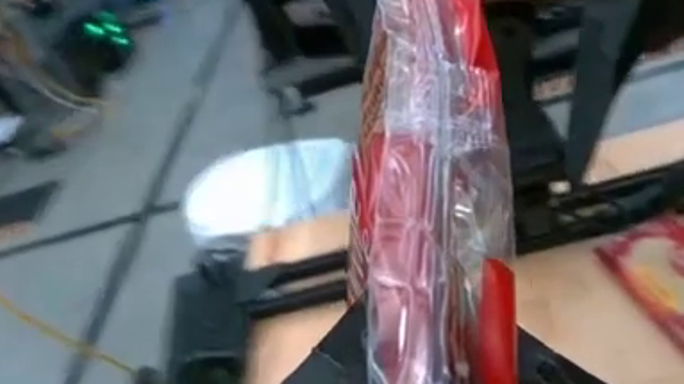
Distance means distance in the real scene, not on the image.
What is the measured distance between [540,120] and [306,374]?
0.560 meters

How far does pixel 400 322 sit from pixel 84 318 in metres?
2.530

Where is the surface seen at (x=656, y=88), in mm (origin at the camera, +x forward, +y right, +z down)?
(2403, 1329, -437)

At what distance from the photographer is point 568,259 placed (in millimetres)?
639

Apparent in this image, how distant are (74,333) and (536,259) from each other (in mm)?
2114

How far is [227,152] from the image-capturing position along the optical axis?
3092 mm

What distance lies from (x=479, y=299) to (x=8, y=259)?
3.357m

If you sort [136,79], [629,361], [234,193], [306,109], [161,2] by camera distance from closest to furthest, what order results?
[629,361] → [306,109] → [234,193] → [136,79] → [161,2]

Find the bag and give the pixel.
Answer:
[434,368]

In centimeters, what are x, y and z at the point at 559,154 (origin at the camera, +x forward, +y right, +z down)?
(58.7, 22.3, -3.8)

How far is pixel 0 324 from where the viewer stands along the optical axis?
2494mm

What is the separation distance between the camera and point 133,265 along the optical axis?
2531mm

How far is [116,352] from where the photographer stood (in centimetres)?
209.8

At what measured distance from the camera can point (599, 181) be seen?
0.708m

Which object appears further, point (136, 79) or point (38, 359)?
point (136, 79)

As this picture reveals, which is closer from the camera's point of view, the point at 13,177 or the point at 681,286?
the point at 681,286

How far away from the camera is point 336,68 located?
3.113 feet

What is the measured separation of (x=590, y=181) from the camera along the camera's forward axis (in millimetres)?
711
